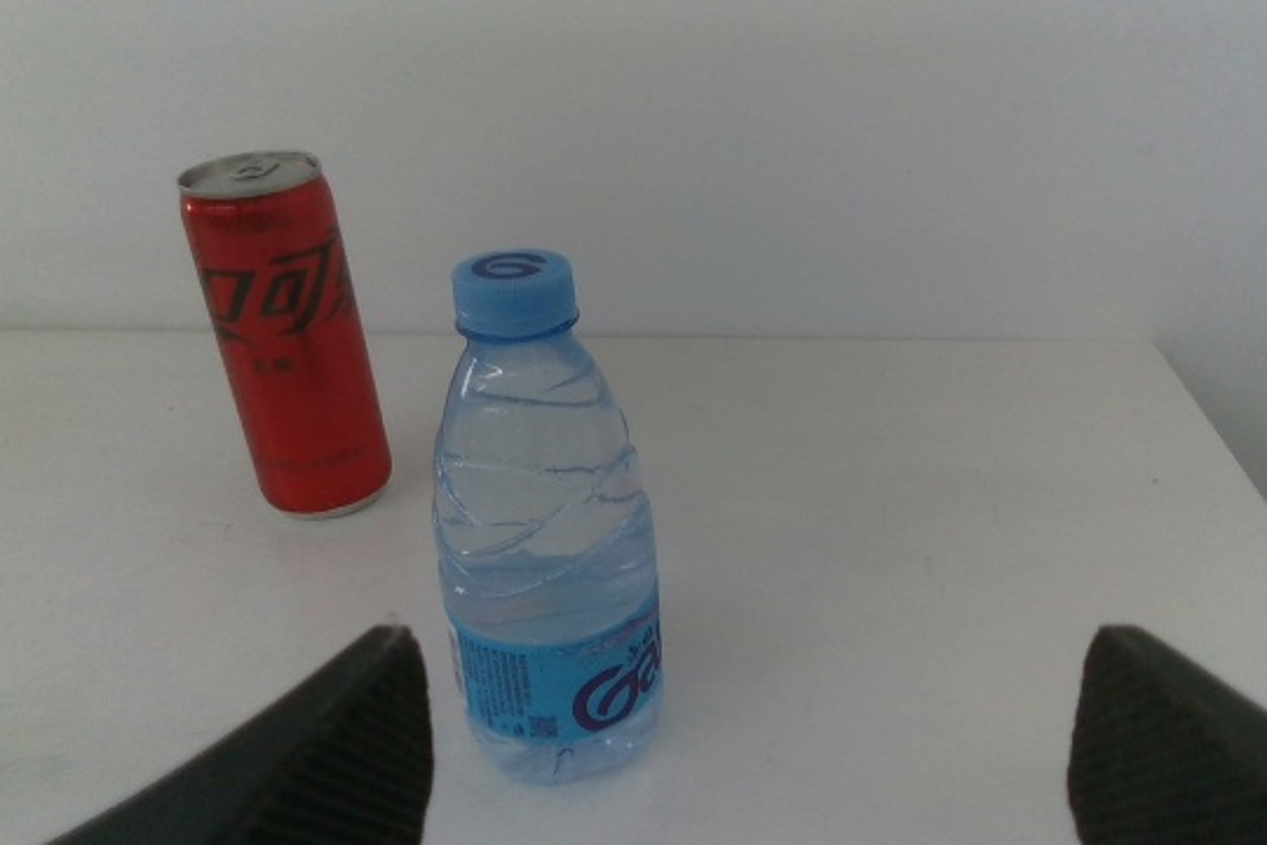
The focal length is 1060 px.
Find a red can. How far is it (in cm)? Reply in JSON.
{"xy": [256, 195], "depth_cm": 40.1}
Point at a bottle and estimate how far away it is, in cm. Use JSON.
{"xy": [543, 505], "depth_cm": 28.4}
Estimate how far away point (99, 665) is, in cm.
38.7
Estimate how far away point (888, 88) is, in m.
0.573
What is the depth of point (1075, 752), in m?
0.118
